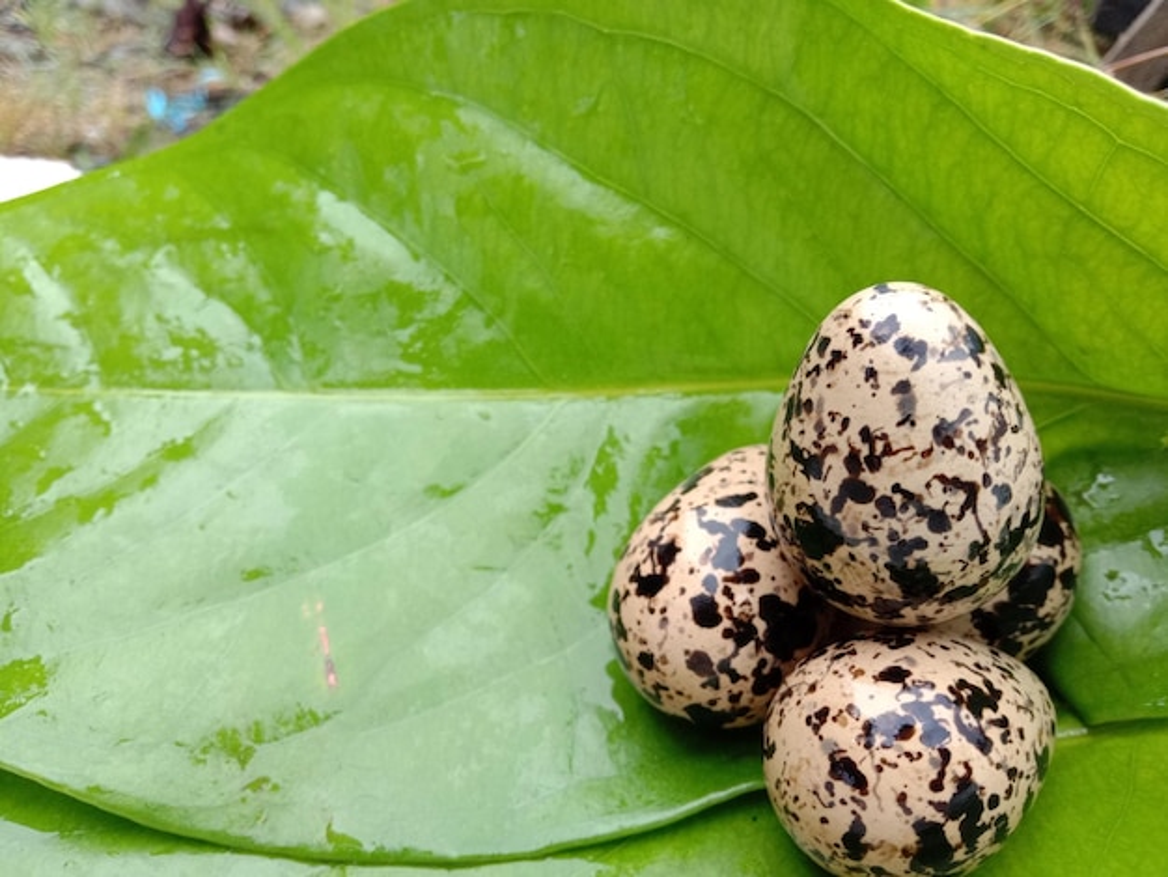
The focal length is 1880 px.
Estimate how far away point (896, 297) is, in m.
0.174
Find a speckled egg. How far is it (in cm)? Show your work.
Pixel: (903, 459)
Endpoints: (885, 284), (922, 624)
Size in the image = sqrt((922 - 885)^2 + (624 - 284)^2) = 342 px
True size ≈ 3.2 cm
Depth = focal length * true size / size in the image = 1880 * 3.2 / 342 = 17.6 cm
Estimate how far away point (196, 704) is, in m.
0.205
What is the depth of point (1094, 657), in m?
0.199
